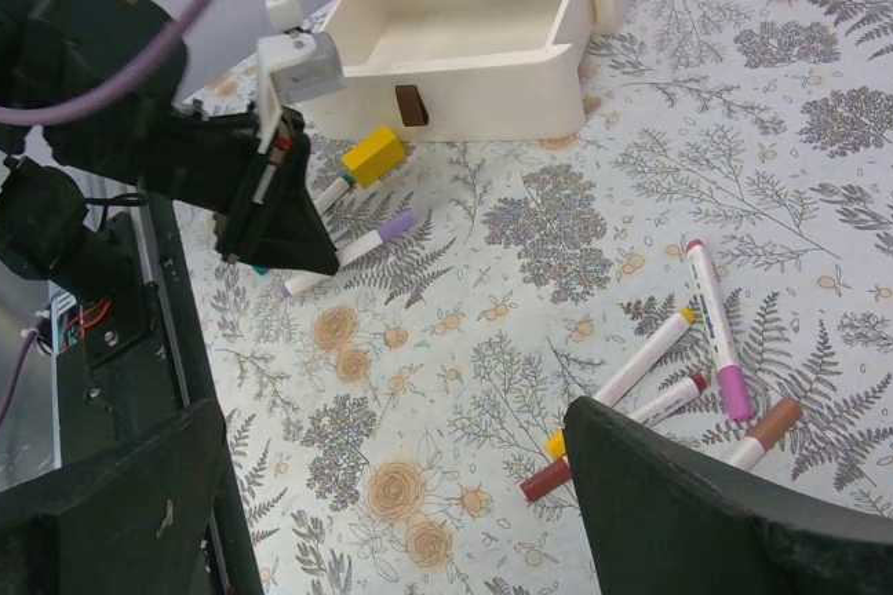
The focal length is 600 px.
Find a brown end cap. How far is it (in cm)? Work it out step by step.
Pixel: (783, 416)
Edge pixels: (759, 440), (797, 402)
Apparent size = √((797 - 759)² + (440 - 402)²) = 54 px
Actual size ≈ 3.0 cm
Depth = focal length × actual size / apparent size = 600 × 3.0 / 54 = 33.3 cm
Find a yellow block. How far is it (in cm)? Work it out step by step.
Pixel: (376, 154)
Edge pixels: (351, 174), (397, 139)
Apparent size = √((397 - 351)² + (174 - 139)²) = 58 px
Actual size ≈ 5.1 cm
Depth = focal length × actual size / apparent size = 600 × 5.1 / 58 = 52.8 cm
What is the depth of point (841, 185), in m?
0.374
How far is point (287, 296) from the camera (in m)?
0.514
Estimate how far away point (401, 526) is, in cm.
37.6
